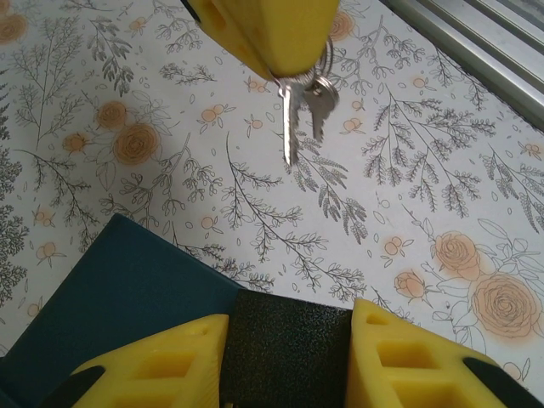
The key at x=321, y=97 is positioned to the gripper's right.
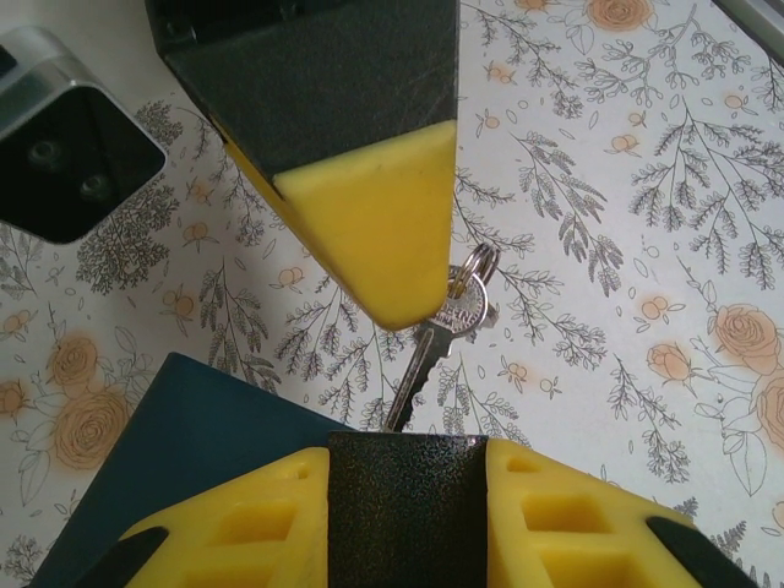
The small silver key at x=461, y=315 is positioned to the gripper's right.
